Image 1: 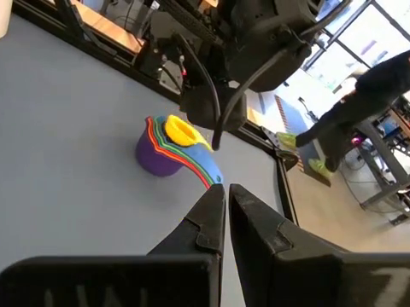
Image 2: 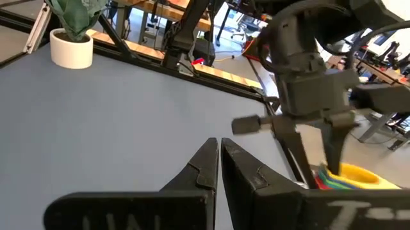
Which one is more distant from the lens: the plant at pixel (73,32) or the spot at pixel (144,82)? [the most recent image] The spot at pixel (144,82).
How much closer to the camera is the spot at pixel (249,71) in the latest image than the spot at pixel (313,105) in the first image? 0.81 meters.
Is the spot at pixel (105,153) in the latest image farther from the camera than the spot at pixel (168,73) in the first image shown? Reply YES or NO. NO.
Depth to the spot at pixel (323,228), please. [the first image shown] 2.28 meters.
